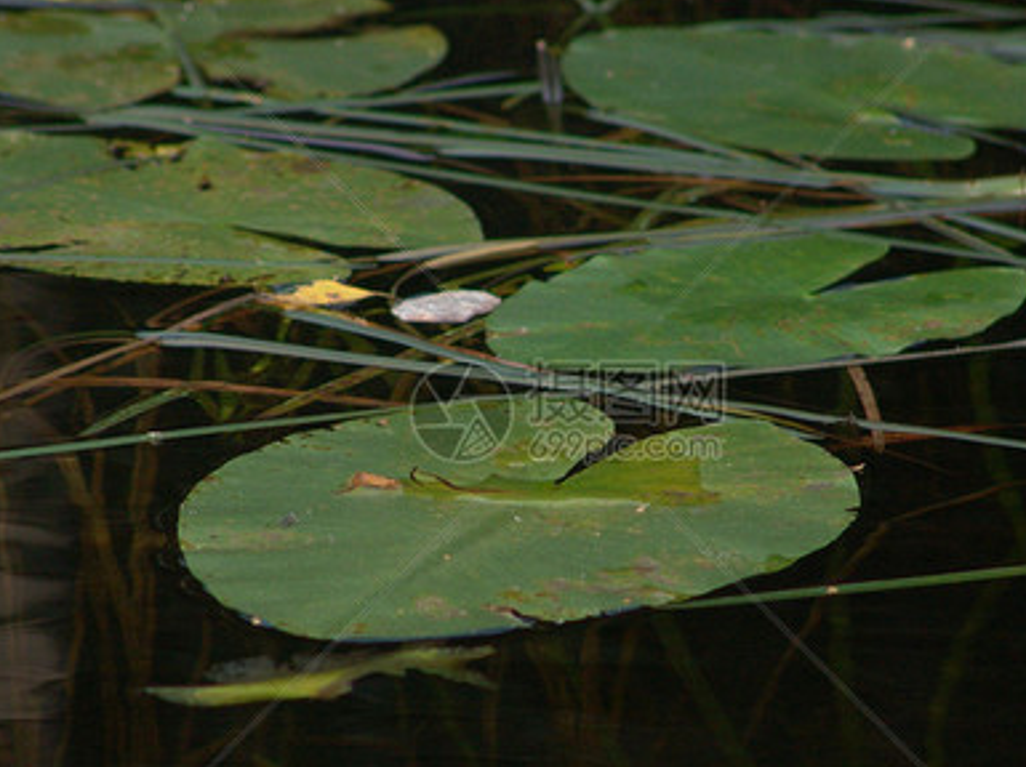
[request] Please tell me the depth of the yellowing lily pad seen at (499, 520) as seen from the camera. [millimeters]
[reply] Roughly 717 millimeters.
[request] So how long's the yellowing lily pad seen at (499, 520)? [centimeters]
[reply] Roughly 21.1 centimeters.
